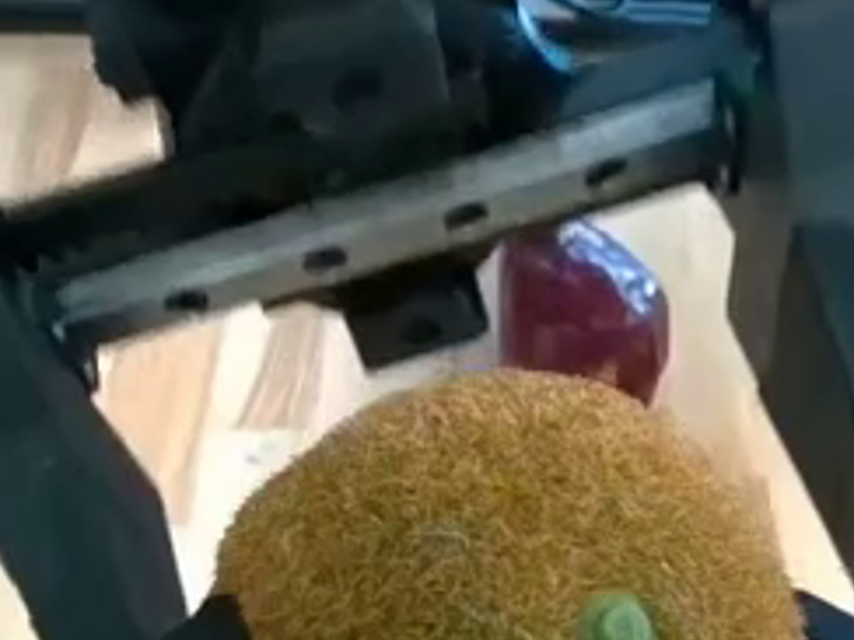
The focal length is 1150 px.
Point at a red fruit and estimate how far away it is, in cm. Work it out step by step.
Pixel: (586, 299)
Edges: (502, 282), (665, 325)
Span in pixels = sqrt((665 - 502)**2 + (325 - 282)**2) = 169 px
Physical span ~ 6.3 cm
Depth = focal length * physical span / span in pixels = 1150 * 6.3 / 169 = 42.9 cm
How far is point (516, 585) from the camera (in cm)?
8.5
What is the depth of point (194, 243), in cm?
15.3
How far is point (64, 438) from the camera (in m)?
0.13
